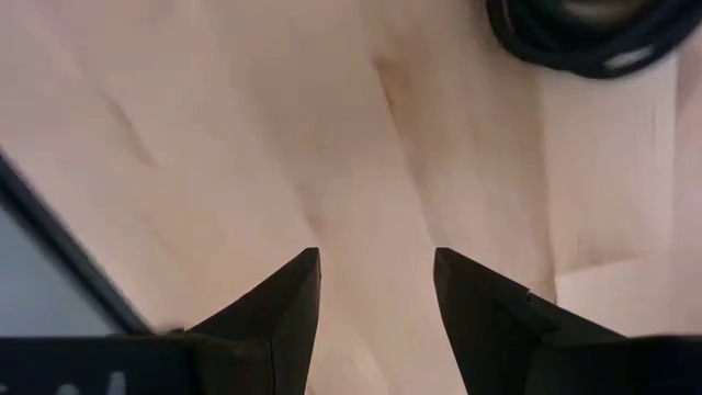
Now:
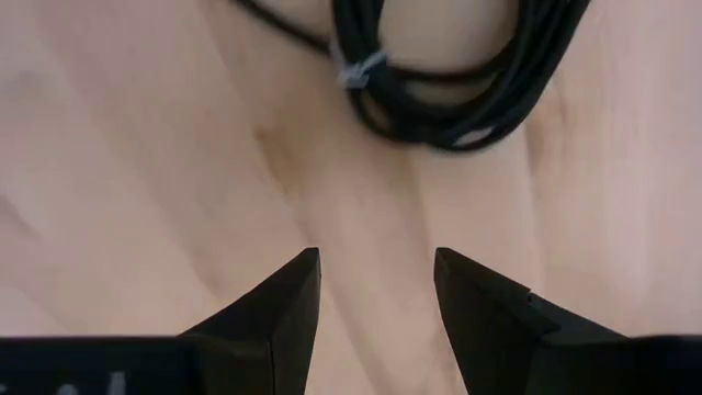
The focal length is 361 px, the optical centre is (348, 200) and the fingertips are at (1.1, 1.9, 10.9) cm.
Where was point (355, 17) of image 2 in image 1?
out of view
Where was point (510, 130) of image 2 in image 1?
[673, 48]
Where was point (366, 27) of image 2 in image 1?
out of view
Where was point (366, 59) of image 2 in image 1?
out of view
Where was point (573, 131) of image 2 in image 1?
out of view
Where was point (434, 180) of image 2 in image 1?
[567, 109]
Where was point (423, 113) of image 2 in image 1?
[571, 26]
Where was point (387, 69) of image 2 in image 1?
out of view
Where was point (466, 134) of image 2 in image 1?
[619, 54]
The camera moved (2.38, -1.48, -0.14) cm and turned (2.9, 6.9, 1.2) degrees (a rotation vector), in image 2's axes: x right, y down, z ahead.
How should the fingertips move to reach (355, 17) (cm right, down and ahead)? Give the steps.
In image 1: out of view, so can't triangulate
Depth by eye ≈ 10.6 cm
Right of the camera = (x - centre x) * depth / focal length = (355 - 348) * 10.6 / 361 = 0.2 cm
Down from the camera = (y - centre y) * depth / focal length = (17 - 200) * 10.6 / 361 = -5.4 cm
Offset = (right, down, depth) - fingertips = (0.2, -5.4, 10.6) - (1.1, 1.9, 10.9) = (-0.9, -7.3, -0.3) cm
Between the fingers? no
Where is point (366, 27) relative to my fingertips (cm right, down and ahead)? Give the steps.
In image 1: out of view, so can't triangulate
Depth by eye ≈ 10.5 cm
Right of the camera = (x - centre x) * depth / focal length = (366 - 348) * 10.5 / 361 = 0.5 cm
Down from the camera = (y - centre y) * depth / focal length = (27 - 200) * 10.5 / 361 = -5.0 cm
Offset = (right, down, depth) - fingertips = (0.5, -5.0, 10.5) - (1.1, 1.9, 10.9) = (-0.6, -6.9, -0.4) cm
Between the fingers? no
